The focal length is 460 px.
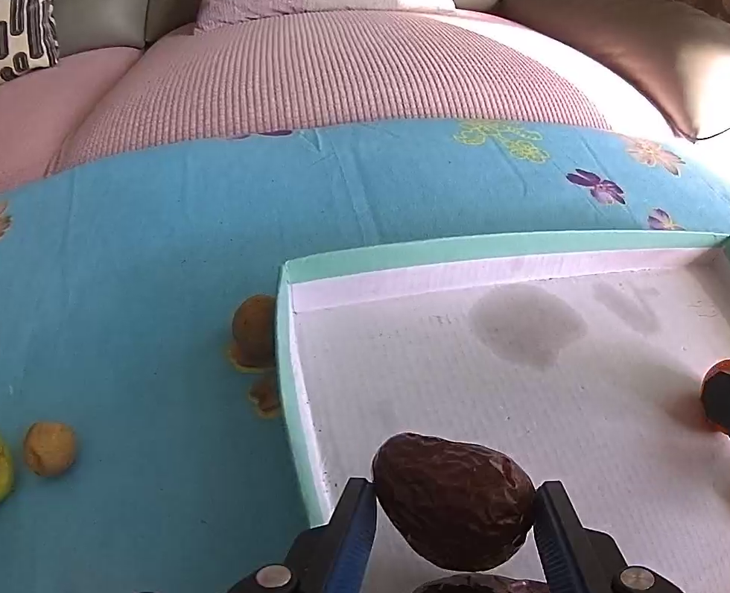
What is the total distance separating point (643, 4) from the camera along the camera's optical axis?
542 mm

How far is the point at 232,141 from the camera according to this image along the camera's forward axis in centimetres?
32.0

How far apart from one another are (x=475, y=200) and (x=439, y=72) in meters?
0.231

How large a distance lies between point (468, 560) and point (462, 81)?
443 mm

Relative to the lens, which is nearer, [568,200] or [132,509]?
[132,509]

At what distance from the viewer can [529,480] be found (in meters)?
0.105

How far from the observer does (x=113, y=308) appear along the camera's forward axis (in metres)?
0.213

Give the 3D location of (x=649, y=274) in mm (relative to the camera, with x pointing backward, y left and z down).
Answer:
(-240, -171, -19)

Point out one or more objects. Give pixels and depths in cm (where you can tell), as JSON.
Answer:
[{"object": "white tray", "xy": [591, 412], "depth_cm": 17.5}, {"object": "blue flowered cloth", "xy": [129, 263], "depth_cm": 23.4}, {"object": "dark brown wrinkled fruit", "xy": [442, 486], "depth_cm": 10.1}, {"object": "brownish fruit", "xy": [254, 322], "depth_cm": 18.7}, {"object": "tan fruit", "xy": [49, 449]}]

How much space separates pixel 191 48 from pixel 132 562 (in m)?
0.584

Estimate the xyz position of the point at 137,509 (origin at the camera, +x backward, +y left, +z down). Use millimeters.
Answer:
(-146, 91, 75)

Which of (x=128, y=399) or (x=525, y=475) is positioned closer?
(x=525, y=475)

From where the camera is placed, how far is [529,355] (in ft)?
0.640

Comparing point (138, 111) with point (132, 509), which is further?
point (138, 111)

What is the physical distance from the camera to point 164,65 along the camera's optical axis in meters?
0.471

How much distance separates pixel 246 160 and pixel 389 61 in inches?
9.11

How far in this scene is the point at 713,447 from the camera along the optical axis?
0.162 meters

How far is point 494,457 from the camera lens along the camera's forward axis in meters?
0.108
